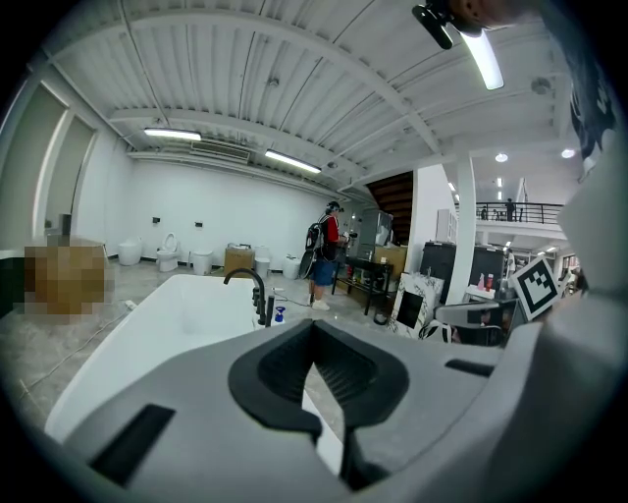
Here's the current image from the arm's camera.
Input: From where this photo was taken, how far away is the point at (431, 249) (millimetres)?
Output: about 2180 millimetres
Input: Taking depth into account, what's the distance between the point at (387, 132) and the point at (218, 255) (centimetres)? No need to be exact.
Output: about 445 centimetres
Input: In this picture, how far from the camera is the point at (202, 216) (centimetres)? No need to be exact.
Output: about 309 centimetres
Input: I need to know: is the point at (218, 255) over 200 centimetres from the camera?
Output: yes
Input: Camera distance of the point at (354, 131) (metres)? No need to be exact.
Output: about 2.10 metres
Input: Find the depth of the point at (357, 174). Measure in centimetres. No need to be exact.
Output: about 329 centimetres
